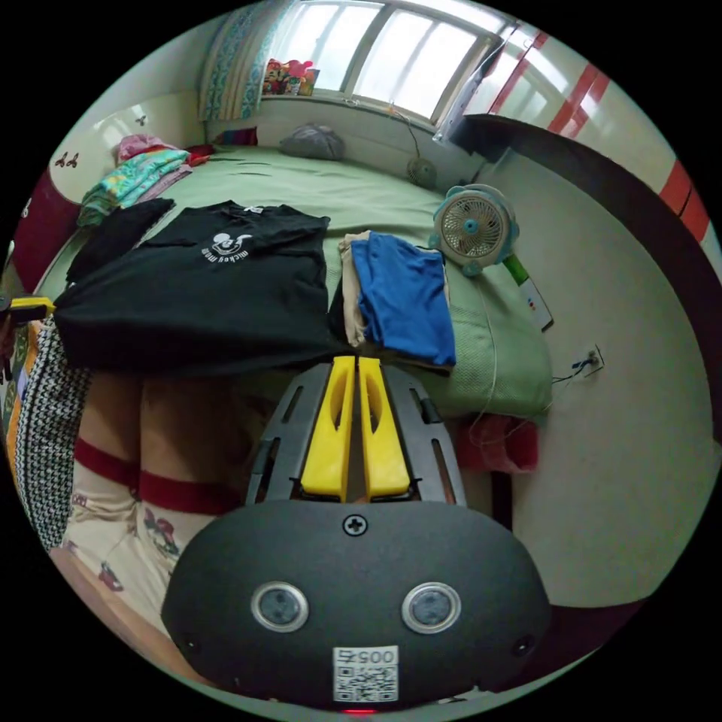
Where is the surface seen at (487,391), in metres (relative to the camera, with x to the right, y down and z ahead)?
(0.327, 0.068, 0.489)

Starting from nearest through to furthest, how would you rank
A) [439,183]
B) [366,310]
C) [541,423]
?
[366,310] < [541,423] < [439,183]

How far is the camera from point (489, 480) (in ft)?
2.934

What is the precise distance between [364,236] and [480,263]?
0.423m

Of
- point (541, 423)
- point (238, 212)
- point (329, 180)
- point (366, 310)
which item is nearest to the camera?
point (366, 310)

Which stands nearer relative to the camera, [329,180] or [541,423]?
[541,423]

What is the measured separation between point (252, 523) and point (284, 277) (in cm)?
47.6

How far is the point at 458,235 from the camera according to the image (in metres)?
0.610

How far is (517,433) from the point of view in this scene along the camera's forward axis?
77.3 centimetres

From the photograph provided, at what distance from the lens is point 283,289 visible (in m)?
0.409

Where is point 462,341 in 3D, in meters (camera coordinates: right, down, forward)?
(0.257, -0.060, 0.501)

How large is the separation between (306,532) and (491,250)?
0.809m

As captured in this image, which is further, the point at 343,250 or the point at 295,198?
the point at 295,198

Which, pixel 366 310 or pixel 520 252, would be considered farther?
pixel 520 252

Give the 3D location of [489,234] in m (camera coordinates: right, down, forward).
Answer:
(0.422, -0.433, 0.541)

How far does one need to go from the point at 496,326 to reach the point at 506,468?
21.10 inches

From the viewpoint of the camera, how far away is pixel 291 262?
0.451m

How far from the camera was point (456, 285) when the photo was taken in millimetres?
598

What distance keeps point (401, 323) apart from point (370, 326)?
0.276 ft

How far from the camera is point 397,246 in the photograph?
46.9 centimetres

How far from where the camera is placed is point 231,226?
0.463 meters

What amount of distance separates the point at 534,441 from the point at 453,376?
0.666 metres

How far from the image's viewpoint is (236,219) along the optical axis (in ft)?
1.550
